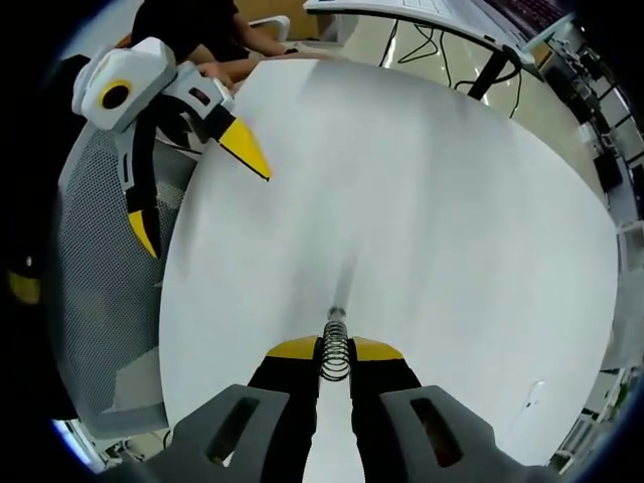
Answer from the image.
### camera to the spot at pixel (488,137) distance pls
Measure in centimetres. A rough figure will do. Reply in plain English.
The distance from the camera to the spot at pixel (488,137) is 22 centimetres.

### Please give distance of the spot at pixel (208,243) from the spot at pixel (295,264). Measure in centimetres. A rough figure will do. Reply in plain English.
The actual distance between the spot at pixel (208,243) and the spot at pixel (295,264) is close to 10 centimetres.

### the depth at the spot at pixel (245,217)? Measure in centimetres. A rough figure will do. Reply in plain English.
From the viewpoint of this photo, the spot at pixel (245,217) is 21 centimetres away.

